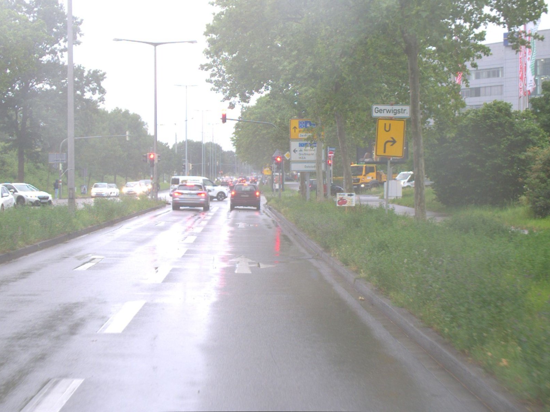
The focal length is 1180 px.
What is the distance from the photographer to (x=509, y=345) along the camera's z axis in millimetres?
9916

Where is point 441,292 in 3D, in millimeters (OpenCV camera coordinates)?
(1599, 825, 11340)

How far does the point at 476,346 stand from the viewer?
9557mm

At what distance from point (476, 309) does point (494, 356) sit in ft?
3.90

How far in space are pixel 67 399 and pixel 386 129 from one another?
15463 mm

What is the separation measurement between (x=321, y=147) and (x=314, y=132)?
948mm

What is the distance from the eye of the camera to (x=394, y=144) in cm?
2296

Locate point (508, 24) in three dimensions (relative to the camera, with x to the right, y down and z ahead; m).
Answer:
(5.29, -4.10, 26.78)

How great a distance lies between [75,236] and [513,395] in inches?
870

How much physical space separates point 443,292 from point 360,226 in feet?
51.2

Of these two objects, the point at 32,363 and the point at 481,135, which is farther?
the point at 481,135

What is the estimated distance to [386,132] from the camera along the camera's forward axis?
2300 centimetres

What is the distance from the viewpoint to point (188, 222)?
199 feet

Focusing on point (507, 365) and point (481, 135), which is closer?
point (507, 365)

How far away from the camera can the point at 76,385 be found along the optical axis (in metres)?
8.75

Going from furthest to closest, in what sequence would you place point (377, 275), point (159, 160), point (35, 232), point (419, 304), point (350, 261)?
point (159, 160), point (35, 232), point (350, 261), point (377, 275), point (419, 304)

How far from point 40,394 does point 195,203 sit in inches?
2069

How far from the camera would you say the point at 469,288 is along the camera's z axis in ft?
35.0

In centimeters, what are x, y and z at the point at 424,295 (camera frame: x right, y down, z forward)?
(148, 89, 1170)

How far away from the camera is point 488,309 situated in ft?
34.2

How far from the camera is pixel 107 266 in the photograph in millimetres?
20695

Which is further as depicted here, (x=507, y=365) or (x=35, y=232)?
(x=35, y=232)

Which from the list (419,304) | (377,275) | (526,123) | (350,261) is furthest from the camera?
(526,123)
